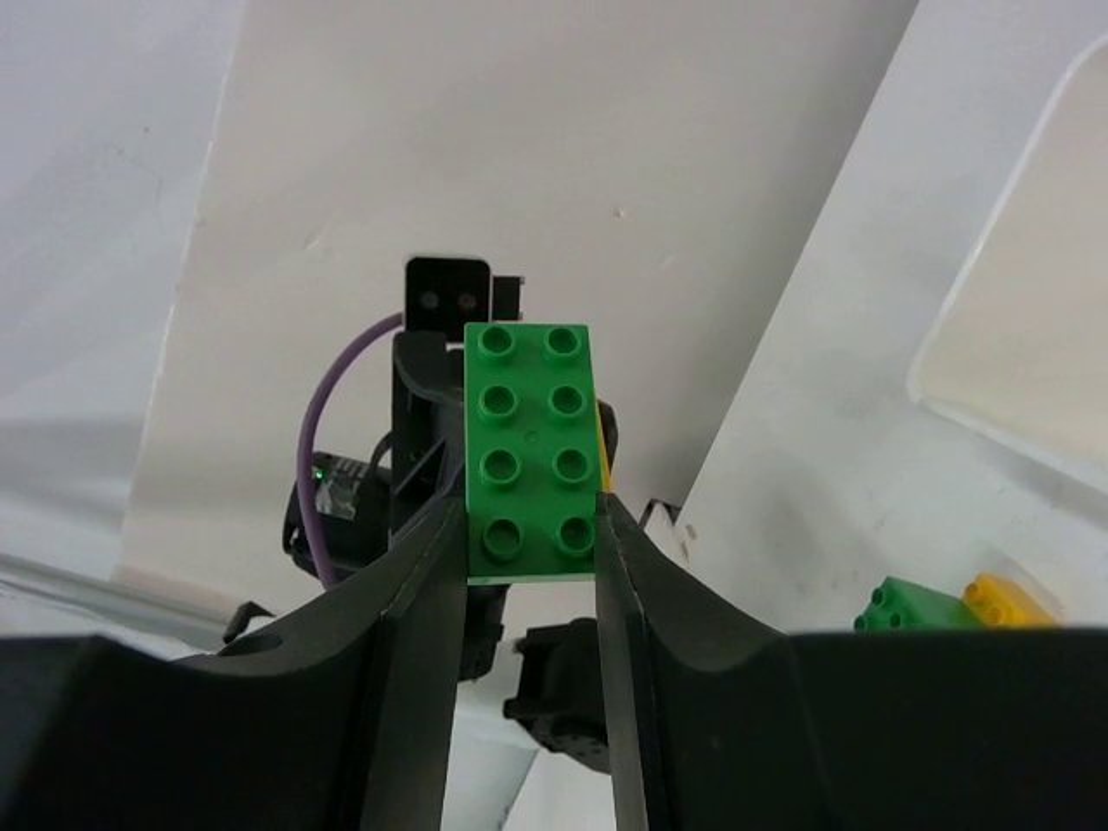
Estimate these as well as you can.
The green brick seen at (532, 445) has a width of 29 mm.
A string stretched from the green brick seen at (532, 445) to the yellow brick seen at (994, 598) would measure 244 mm.
The green brick seen at (532, 445) appears at a camera distance of 154 mm.
